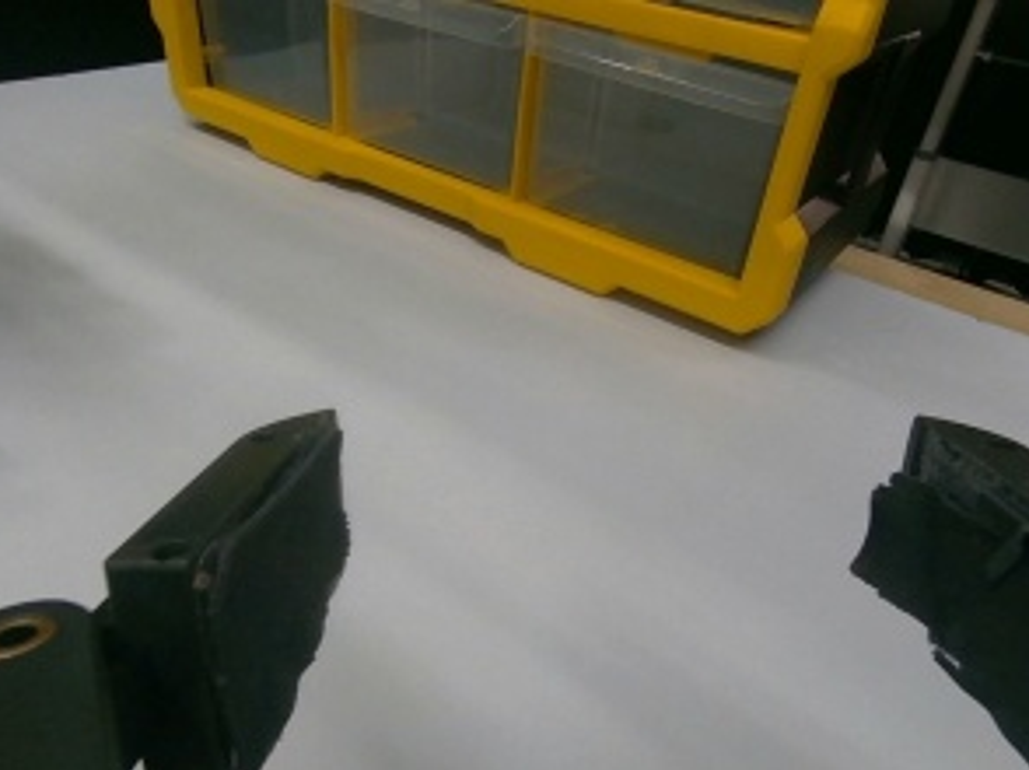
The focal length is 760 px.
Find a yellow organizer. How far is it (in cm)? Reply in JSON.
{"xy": [600, 127], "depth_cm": 32.4}
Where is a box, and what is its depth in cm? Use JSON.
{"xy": [435, 47], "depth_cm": 35.3}
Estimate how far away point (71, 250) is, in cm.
33.4
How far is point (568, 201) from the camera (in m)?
0.350
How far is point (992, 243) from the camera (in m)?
1.534
